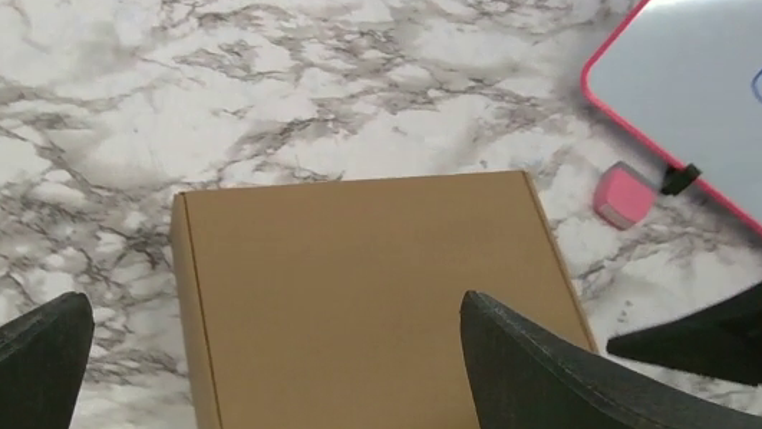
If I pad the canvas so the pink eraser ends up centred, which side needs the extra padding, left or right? right
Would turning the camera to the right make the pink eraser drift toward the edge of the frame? no
